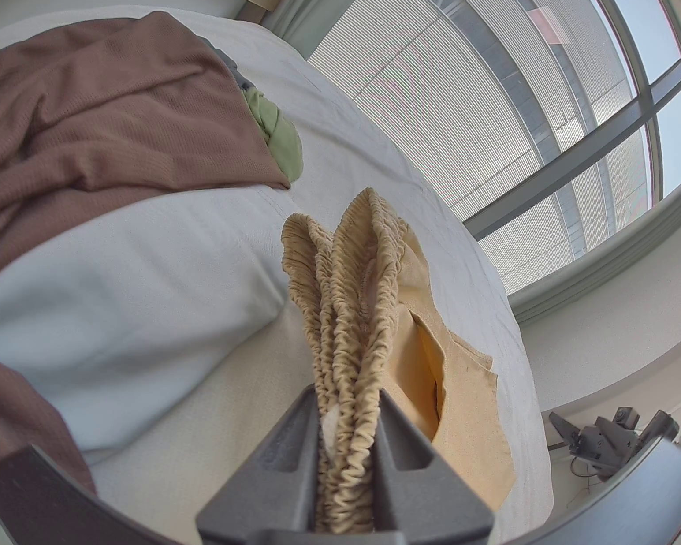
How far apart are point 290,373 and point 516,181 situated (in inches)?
62.56

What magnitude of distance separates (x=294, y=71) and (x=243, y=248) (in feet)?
2.206

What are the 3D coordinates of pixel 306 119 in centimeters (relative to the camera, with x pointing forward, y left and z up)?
(36.1, 6.2, 27.5)

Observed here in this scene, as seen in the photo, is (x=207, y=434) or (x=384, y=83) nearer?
(x=207, y=434)

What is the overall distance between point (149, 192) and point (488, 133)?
1.417 m

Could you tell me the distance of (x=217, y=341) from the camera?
11.5 cm

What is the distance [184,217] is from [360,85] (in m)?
1.177

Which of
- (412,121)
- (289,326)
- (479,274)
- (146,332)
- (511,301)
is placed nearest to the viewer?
(146,332)

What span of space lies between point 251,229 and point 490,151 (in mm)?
1402

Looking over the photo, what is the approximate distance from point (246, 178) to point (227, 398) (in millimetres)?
147

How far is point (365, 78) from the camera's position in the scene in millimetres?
864

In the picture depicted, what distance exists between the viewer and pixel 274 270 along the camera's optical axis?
15.5 centimetres

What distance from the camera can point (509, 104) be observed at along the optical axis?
32.59 inches

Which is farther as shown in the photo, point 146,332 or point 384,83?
point 384,83

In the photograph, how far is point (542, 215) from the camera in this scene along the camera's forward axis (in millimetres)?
1135

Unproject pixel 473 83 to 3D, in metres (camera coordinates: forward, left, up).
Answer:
(0.800, -0.646, 0.908)

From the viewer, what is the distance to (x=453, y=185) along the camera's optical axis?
1202 mm

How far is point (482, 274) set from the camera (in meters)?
0.852

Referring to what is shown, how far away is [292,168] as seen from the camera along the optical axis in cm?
22.9

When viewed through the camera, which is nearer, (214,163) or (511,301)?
(214,163)

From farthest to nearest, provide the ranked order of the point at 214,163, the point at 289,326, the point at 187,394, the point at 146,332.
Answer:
1. the point at 289,326
2. the point at 214,163
3. the point at 187,394
4. the point at 146,332

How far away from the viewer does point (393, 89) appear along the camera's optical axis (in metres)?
0.889

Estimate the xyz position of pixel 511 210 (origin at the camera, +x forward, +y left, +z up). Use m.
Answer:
(1.146, -1.024, 0.364)
